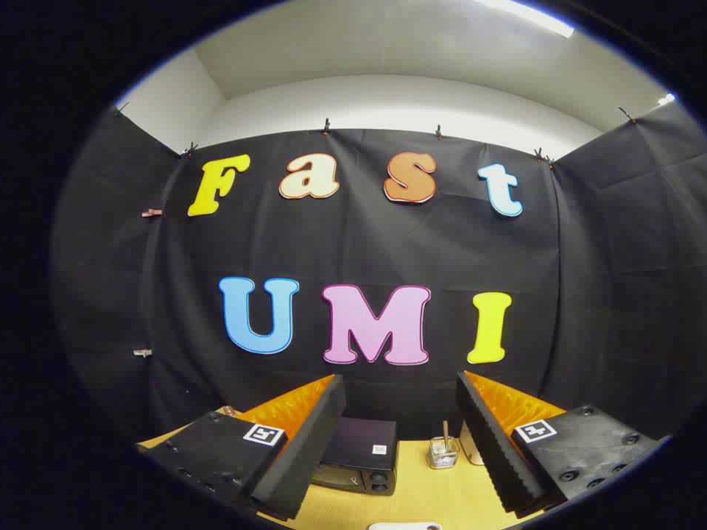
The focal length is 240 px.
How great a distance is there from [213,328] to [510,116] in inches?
74.54

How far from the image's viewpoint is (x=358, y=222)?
2.644 feet

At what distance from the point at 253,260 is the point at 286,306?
0.232 m

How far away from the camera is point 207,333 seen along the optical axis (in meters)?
0.813

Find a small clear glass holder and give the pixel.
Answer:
[443, 453]

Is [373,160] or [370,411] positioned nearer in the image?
[370,411]

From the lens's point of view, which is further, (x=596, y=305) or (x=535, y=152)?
(x=535, y=152)

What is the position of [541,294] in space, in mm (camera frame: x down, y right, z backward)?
(132, 706, -687)

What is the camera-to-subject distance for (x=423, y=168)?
81.5 cm

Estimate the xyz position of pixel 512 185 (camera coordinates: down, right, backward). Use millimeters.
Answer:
(-393, 639, -766)

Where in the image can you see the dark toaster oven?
[359,460]

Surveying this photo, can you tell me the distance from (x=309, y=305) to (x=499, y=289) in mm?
663

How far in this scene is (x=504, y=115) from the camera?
33.28 inches

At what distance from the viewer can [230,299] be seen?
2.694 ft

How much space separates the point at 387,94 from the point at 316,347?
1.389m

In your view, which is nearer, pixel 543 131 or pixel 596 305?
pixel 596 305

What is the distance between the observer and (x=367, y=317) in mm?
750

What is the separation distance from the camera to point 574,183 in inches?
25.88

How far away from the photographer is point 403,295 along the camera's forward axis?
2.450 ft

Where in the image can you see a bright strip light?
[525,15]
